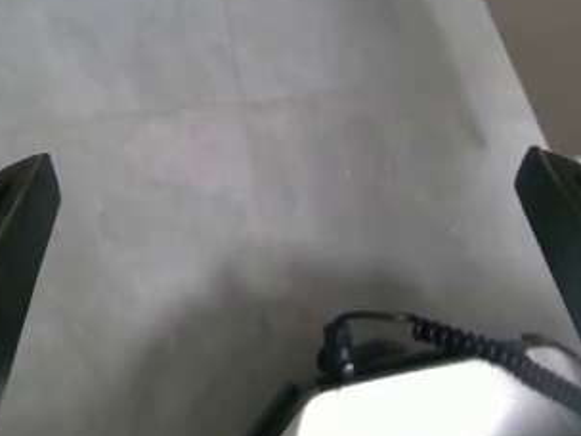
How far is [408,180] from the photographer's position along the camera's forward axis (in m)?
0.829

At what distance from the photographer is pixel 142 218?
752mm

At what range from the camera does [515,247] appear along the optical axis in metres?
0.846

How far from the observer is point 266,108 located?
80.8 cm

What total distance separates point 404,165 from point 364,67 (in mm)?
144

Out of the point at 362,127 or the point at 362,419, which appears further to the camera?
the point at 362,127

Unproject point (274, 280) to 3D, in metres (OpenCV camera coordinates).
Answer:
(-0.022, 0.076, 0.772)

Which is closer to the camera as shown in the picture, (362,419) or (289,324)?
(362,419)

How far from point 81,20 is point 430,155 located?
0.491m

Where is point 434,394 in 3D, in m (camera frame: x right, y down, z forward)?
(0.121, 0.150, 0.543)

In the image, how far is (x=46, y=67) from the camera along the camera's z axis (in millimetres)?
761

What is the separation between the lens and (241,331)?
2.476 ft

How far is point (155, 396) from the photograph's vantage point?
722 mm

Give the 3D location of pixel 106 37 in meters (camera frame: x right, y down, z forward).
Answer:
(-0.239, -0.234, 0.782)

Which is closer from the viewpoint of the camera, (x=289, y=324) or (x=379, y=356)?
(x=379, y=356)

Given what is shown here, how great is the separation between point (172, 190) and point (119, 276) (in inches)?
4.85

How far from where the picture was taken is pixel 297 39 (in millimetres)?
836

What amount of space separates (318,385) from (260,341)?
0.758 ft

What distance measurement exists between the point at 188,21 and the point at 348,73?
22.5 cm

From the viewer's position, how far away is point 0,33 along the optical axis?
0.754 m

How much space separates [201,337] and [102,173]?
0.234 meters
